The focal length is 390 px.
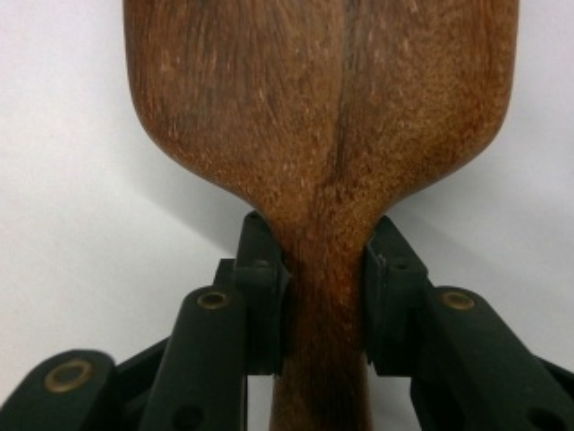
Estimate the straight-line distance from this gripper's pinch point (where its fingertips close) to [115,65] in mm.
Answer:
76

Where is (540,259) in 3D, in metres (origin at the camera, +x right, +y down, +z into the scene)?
(0.071, 0.012, 0.109)

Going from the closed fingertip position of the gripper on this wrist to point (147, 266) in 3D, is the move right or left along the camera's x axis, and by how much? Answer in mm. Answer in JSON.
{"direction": "left", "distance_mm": 47}

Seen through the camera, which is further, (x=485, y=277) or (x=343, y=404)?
(x=485, y=277)

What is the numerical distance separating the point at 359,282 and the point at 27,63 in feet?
0.377

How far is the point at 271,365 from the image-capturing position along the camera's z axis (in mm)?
68

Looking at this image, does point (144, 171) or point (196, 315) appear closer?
point (196, 315)

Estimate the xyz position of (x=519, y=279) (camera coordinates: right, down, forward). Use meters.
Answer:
(0.065, 0.018, 0.109)

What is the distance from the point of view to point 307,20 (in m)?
0.061

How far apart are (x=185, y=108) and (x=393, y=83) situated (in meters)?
0.035

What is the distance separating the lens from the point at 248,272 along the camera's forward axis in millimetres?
64

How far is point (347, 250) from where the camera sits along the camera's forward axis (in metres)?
0.067

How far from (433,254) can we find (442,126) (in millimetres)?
54

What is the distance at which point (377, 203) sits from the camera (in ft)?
0.217

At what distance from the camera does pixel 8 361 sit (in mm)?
112

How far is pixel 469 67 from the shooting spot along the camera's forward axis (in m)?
0.064

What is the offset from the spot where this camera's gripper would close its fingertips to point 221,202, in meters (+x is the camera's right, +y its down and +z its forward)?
(-0.026, -0.010, -0.002)

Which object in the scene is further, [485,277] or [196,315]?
[485,277]

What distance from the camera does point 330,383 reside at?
0.071m

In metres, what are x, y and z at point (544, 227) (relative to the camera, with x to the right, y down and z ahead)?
(0.072, 0.003, 0.109)

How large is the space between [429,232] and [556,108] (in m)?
0.050

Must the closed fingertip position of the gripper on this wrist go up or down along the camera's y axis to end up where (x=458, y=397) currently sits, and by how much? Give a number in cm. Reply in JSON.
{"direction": "down", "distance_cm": 1.8}

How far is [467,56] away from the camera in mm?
64

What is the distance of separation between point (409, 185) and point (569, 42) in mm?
84
